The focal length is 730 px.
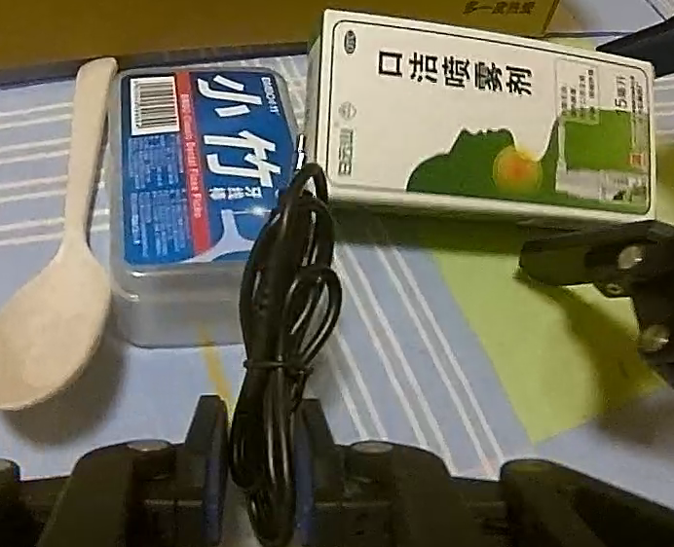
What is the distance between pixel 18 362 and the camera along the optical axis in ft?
0.542

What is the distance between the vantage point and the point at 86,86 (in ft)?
0.783

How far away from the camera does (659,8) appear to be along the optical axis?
37.6 cm

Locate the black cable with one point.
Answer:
(286, 291)

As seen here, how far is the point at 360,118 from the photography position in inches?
8.00

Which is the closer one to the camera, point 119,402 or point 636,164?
point 119,402

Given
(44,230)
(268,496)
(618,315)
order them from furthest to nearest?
(618,315)
(44,230)
(268,496)

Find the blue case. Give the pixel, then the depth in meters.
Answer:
[197,194], 0.178 meters

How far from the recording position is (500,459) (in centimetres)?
18.8

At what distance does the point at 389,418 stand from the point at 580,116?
0.109 meters

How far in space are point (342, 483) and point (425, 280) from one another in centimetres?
12.4

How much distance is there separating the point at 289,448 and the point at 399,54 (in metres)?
0.121

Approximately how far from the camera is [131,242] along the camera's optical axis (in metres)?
0.169

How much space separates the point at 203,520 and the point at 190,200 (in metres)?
0.097

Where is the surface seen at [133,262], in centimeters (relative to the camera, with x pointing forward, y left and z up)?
(16.6, 4.8, 0.2)

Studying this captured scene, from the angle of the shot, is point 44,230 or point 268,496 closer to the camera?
point 268,496

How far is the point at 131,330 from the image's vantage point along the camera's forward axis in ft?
0.594

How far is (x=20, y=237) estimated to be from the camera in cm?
19.9

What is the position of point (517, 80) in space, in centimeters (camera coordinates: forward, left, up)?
(21.1, -5.6, 5.8)
